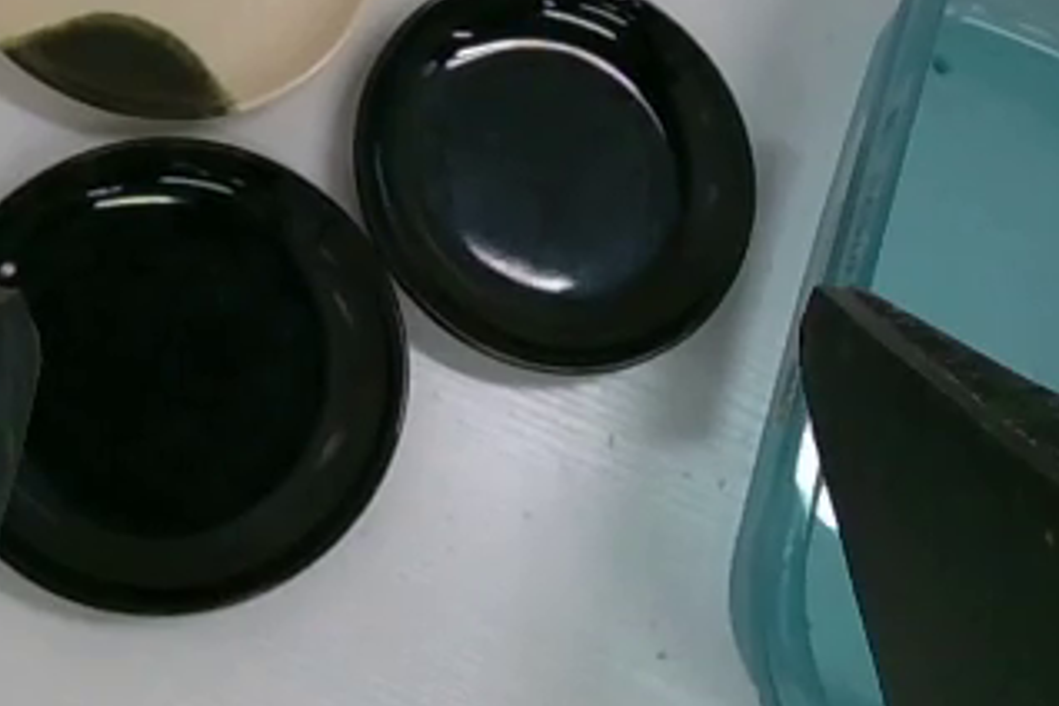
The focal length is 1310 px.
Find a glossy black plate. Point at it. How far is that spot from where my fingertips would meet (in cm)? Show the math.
Where the fingertips would meet: at (411, 314), depth: about 14.9 cm
Glossy black plate: at (211, 304), depth: about 42.3 cm
Forward = object depth - fingertip depth = 42.3 - 14.9 = 27.4 cm
Right of the fingertips: about -7.6 cm
Down from the fingertips: about 2.7 cm
Distance = sqrt(forward^2 + right^2 + down^2) = sqrt(27.4^2 + (-7.6)^2 + 2.7^2) = 28.6 cm
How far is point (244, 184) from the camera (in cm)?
43.0
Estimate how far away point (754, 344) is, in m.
0.479
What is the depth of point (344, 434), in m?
0.417
